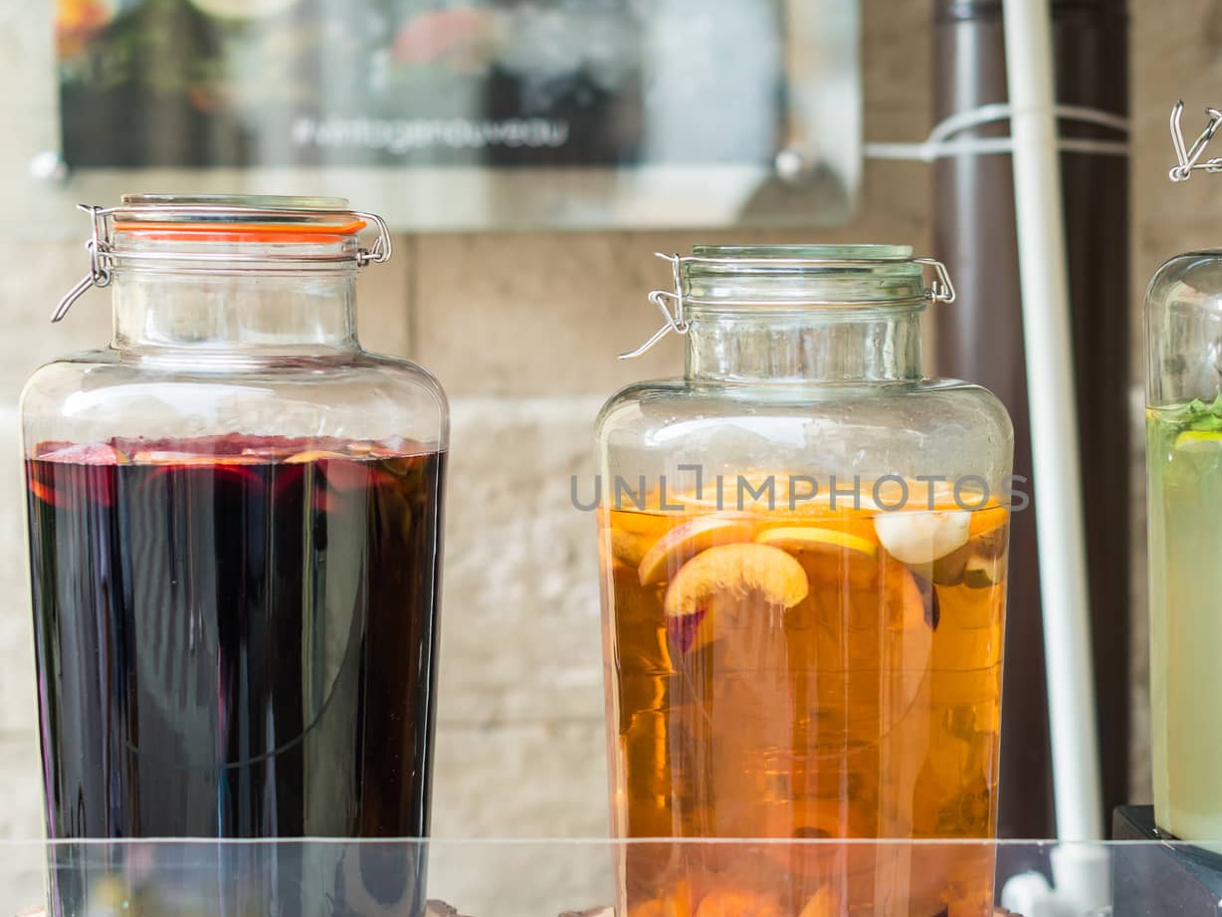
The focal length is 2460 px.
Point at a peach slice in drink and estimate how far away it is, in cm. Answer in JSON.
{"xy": [736, 578], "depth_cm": 103.7}
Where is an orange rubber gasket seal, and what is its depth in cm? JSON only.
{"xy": [249, 230], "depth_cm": 108.3}
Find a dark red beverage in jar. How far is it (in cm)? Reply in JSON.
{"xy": [235, 631], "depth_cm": 106.7}
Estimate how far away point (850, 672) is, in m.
1.043
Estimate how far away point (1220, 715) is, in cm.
107.5
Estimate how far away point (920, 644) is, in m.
1.049
